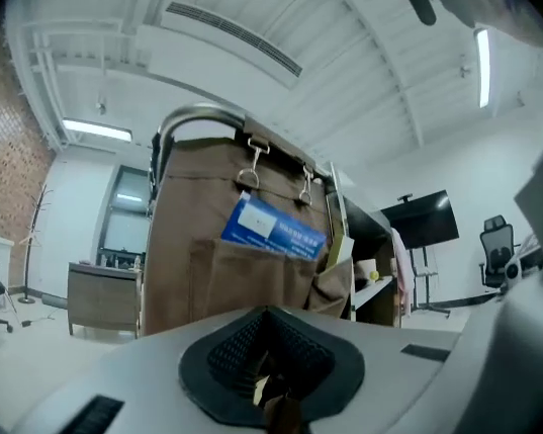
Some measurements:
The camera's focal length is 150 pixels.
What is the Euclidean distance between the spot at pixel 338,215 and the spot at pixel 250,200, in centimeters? 21.0 cm or so.
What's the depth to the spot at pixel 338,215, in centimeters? Roughly 29.3 cm from the viewpoint.
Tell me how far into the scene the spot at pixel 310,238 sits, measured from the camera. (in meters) The camera is 0.149 m from the spot at pixel 310,238.
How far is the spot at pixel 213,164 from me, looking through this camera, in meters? Roughly 0.183 m.
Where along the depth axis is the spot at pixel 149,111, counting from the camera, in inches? Its depth is about 59.4 in.
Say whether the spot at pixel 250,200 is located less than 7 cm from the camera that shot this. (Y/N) N
